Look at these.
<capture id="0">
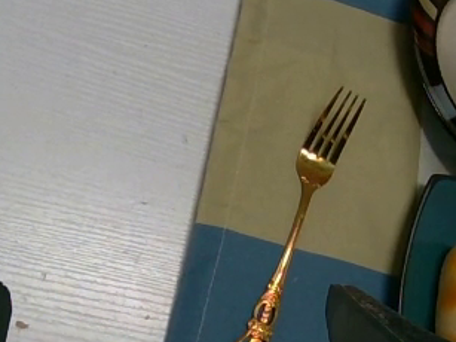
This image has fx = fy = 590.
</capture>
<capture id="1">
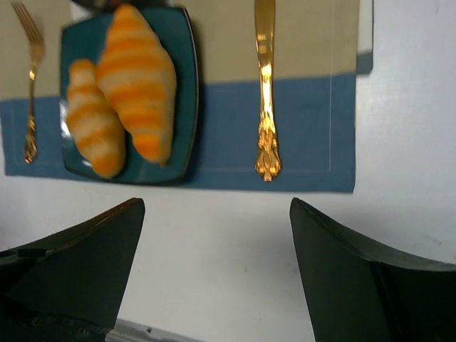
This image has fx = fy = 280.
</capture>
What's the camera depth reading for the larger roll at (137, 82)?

Maybe 25 centimetres.

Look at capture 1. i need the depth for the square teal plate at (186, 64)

Around 27 centimetres.

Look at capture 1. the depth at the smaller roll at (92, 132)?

I'd estimate 29 centimetres.

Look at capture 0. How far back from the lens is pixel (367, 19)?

That's 46 centimetres.

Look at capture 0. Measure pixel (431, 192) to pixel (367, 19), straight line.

Just about 14 centimetres.

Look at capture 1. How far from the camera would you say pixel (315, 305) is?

Somewhere near 11 centimetres.

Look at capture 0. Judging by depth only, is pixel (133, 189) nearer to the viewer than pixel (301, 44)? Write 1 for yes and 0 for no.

1

